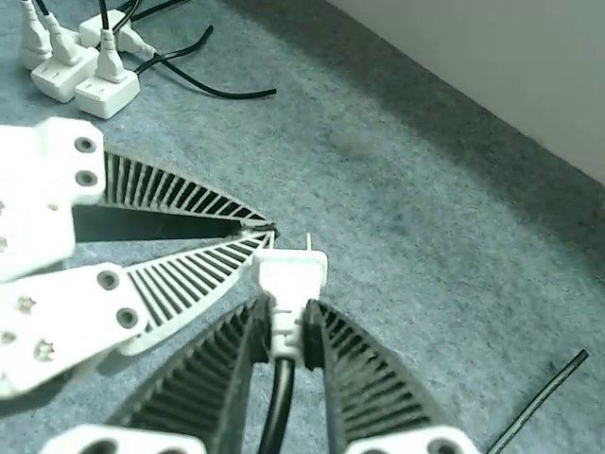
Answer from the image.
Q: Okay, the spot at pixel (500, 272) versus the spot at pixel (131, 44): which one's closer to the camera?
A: spot at pixel (500, 272)
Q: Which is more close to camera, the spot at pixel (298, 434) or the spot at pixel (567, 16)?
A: spot at pixel (298, 434)
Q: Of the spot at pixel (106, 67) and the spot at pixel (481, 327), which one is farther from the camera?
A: spot at pixel (106, 67)
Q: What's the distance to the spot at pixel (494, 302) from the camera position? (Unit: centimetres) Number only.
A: 30.0
